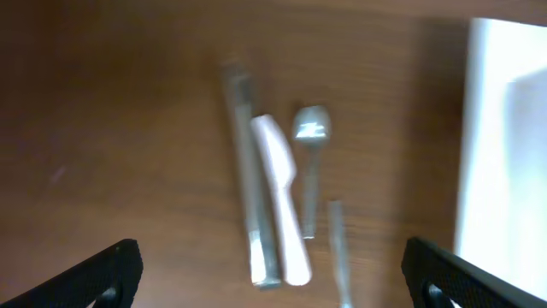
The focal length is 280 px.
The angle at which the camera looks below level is 77°.
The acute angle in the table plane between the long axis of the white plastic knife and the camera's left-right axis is 77°.
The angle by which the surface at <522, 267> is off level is 9°.
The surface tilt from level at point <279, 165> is 2°.
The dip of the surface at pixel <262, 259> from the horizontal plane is 2°.
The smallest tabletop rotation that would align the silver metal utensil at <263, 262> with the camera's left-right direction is 80°.
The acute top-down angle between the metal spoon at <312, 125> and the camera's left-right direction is 82°.
